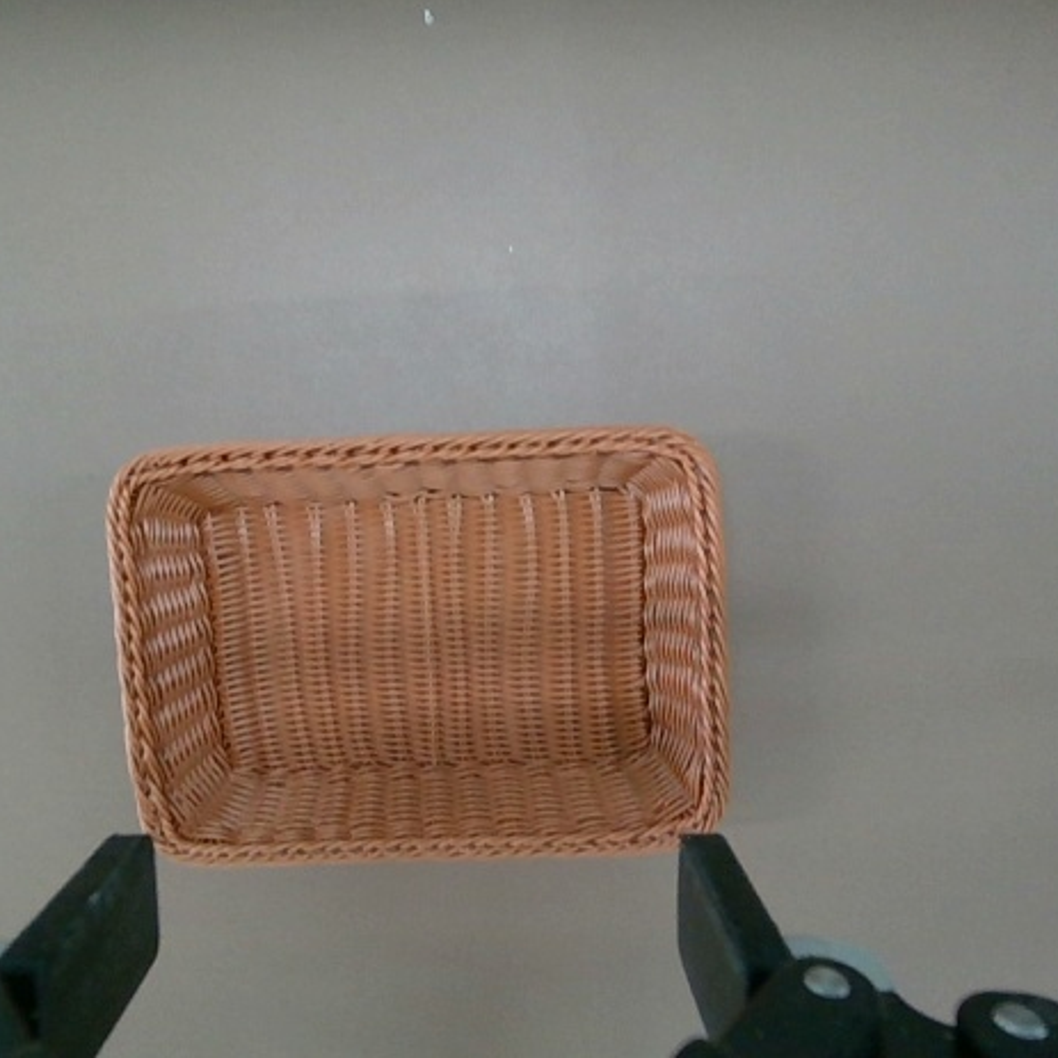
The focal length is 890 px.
the brown basket_width: 23.8 centimeters.
lens-to-brown basket distance: 48.9 centimeters.
the brown basket size along longest axis: 34.3 centimeters.
